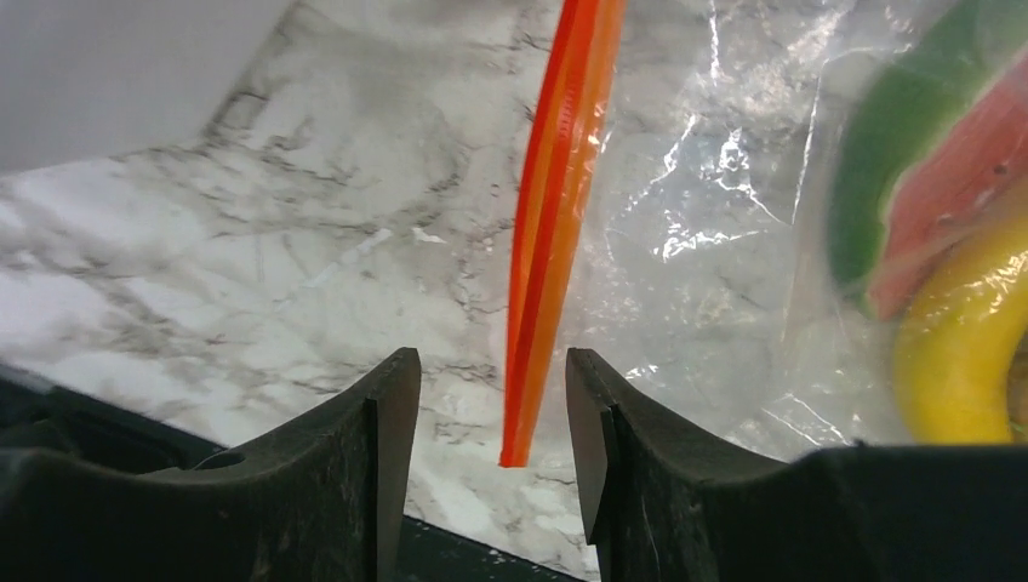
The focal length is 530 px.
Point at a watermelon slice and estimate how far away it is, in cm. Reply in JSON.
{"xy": [932, 152], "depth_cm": 16.4}
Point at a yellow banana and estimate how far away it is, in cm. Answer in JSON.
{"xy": [965, 321], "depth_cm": 18.6}
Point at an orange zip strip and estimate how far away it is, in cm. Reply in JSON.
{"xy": [580, 69], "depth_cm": 12.8}
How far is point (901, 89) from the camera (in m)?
0.184
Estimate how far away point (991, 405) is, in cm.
19.0
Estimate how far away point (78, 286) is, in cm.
32.5
